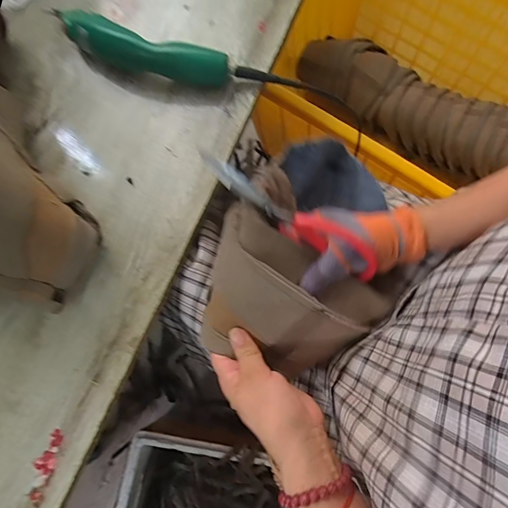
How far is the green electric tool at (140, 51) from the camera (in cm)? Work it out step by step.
Opposite edges: (55, 14), (230, 69)
True size across the view: about 22.2 cm
Size in pixels = sqrt((230 - 55)^2 + (69 - 14)^2) = 183 px
Focal length: about 360 px
Depth = focal length * true size / size in pixels = 360 * 22.2 / 183 = 43.7 cm
